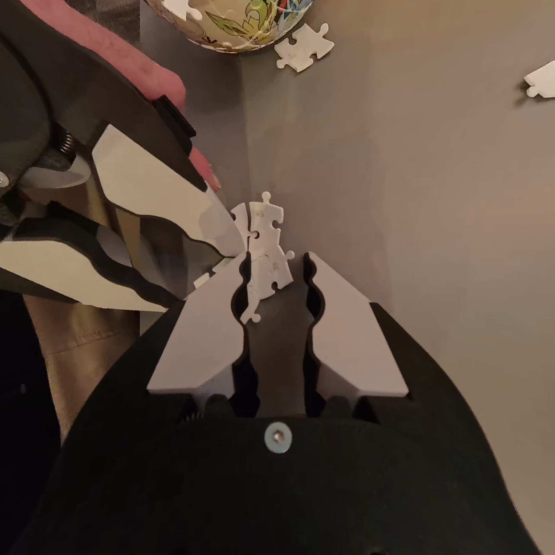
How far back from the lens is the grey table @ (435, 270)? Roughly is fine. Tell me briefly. 0.14 metres.
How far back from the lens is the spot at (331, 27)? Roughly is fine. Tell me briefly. 0.16 metres.
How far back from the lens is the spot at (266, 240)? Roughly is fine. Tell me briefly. 0.16 metres.
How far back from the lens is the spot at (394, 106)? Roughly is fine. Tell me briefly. 0.15 metres.
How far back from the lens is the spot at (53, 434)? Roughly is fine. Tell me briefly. 0.18 metres.
